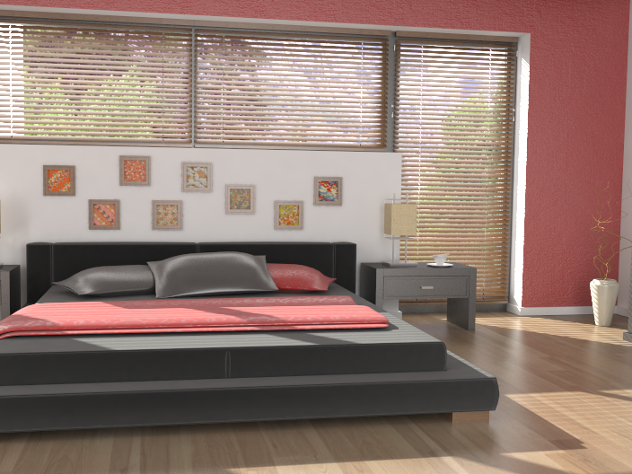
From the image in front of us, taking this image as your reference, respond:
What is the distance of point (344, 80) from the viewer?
583 centimetres

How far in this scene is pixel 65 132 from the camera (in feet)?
17.9

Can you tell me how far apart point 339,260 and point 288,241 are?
14.6 inches

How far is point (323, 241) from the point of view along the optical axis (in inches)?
220

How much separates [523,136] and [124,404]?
404 cm

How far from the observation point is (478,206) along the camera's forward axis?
611 cm

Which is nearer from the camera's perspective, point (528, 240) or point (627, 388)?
point (627, 388)

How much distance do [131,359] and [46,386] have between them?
0.33 meters

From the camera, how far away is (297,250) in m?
5.36

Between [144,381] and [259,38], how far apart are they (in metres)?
3.27

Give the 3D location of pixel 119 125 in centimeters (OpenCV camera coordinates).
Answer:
(-136, -77, 551)

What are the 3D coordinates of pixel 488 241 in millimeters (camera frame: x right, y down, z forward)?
(1325, 31, 6120)

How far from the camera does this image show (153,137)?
563 cm

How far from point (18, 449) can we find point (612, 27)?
5.15 metres

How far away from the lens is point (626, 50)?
606 centimetres

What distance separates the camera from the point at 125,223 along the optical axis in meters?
5.30

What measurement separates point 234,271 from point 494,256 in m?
2.38

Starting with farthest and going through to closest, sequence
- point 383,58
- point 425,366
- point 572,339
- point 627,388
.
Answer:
point 383,58, point 572,339, point 627,388, point 425,366

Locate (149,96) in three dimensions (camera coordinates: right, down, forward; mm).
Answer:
(-1173, -989, 5606)

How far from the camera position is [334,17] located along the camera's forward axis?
5592mm

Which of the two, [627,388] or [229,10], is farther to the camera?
[229,10]

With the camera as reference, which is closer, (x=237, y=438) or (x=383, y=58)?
(x=237, y=438)

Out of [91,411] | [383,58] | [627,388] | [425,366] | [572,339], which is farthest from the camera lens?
[383,58]
